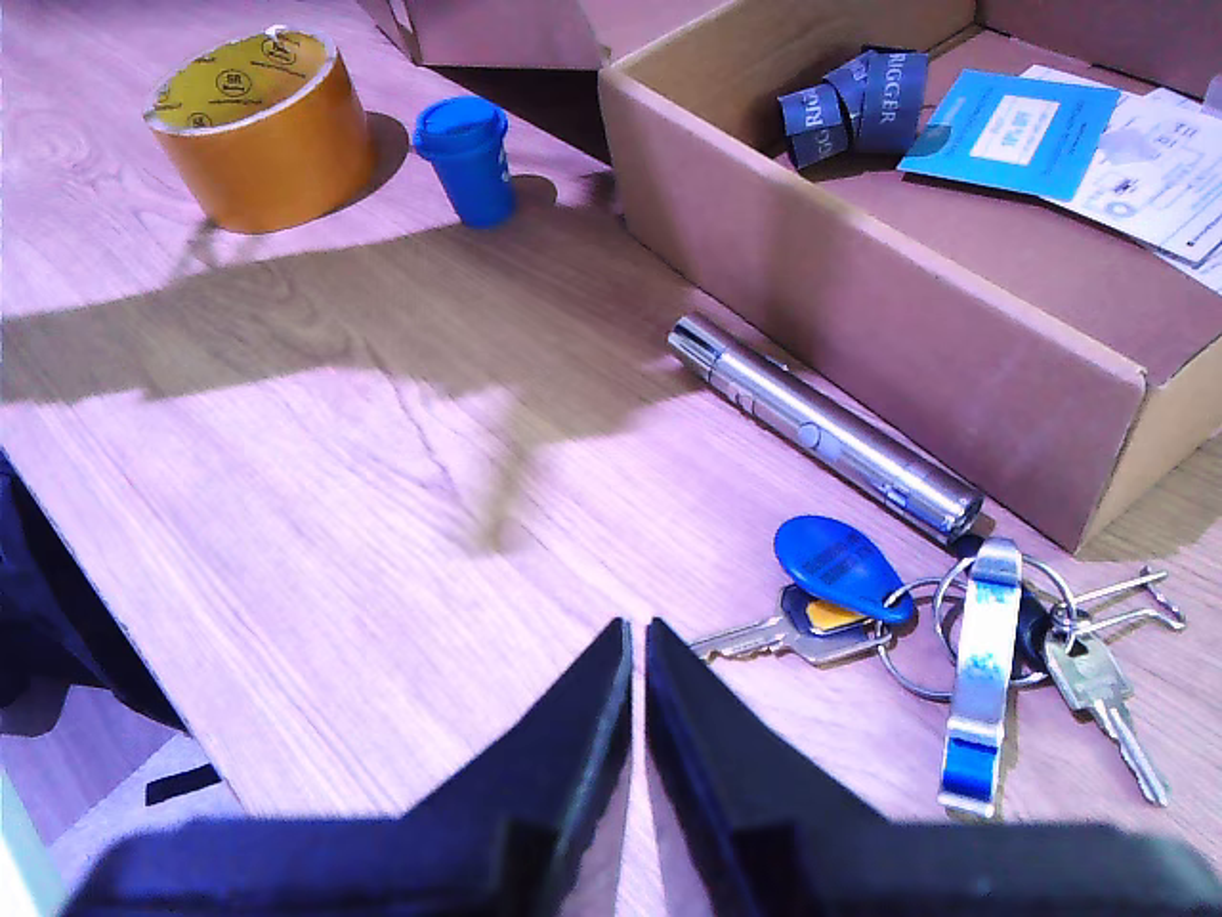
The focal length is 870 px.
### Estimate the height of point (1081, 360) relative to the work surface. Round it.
3 inches

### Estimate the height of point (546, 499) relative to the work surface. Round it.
0 inches

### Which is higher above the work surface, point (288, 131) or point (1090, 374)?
Point (1090, 374)

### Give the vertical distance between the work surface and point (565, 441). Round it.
0 inches

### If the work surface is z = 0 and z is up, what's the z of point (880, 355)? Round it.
1 inch

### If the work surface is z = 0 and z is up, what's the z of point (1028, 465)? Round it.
1 inch

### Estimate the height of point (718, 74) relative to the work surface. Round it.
2 inches

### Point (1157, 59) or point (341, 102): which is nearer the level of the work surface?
Point (1157, 59)

